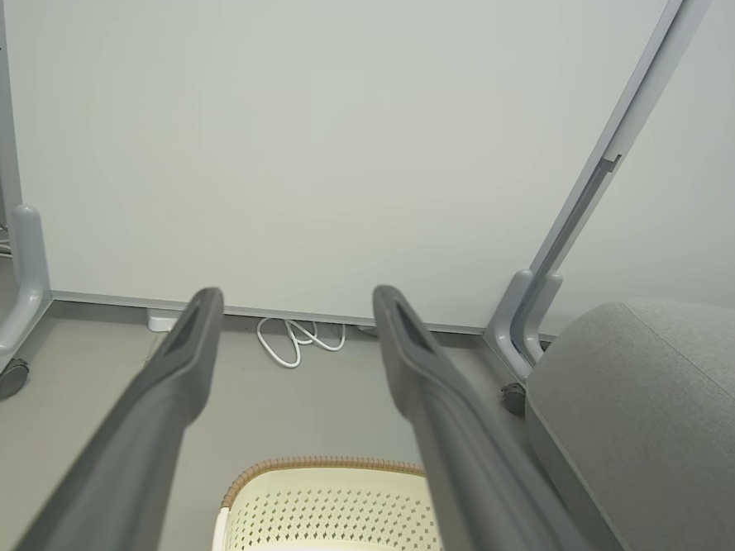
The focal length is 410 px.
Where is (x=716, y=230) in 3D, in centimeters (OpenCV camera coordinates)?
(75.4, -9.9, 95.1)

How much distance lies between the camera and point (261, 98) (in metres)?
0.591

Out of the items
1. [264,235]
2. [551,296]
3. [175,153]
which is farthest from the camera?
[551,296]

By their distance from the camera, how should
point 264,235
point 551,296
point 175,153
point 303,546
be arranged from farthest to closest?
point 551,296 → point 264,235 → point 175,153 → point 303,546

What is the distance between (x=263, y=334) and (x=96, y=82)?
1.801ft

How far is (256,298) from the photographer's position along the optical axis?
0.780 m

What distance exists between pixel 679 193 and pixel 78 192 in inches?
44.45

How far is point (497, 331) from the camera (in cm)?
97.0

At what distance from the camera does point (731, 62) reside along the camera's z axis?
74.5 cm

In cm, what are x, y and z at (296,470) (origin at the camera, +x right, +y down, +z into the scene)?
(-8.0, 22.2, 45.2)

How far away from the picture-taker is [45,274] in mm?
642

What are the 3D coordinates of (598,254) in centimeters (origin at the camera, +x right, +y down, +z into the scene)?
(49.4, -4.7, 93.2)

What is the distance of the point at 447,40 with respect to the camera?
2.025 ft

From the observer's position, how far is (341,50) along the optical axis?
1.923 ft

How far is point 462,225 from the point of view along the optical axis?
0.805 meters

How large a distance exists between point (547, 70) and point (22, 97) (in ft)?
2.649

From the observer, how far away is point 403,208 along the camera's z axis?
0.752 metres

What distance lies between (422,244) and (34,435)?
2.357 feet

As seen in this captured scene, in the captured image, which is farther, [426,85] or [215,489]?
[426,85]

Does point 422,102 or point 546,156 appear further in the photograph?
point 546,156

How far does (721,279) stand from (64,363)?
142.7 centimetres

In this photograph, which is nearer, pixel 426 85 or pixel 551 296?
pixel 426 85

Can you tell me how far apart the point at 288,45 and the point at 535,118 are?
1.425 ft
